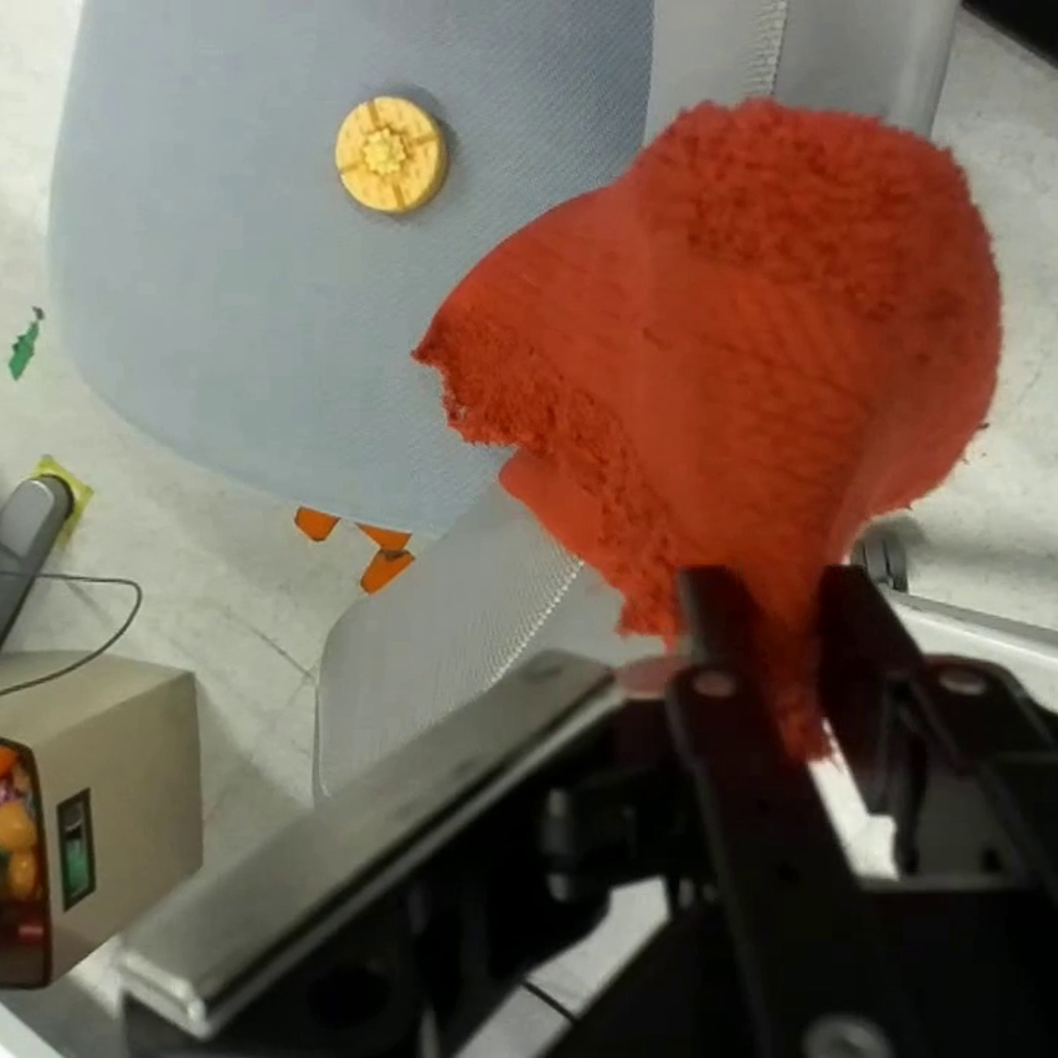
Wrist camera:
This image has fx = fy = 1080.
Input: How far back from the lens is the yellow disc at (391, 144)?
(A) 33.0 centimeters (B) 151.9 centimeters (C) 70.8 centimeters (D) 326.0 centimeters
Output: (C) 70.8 centimeters
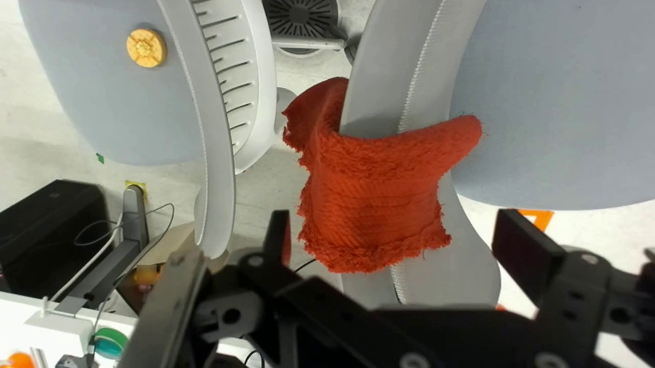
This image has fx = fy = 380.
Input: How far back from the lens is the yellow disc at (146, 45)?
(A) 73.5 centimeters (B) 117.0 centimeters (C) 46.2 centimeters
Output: (A) 73.5 centimeters
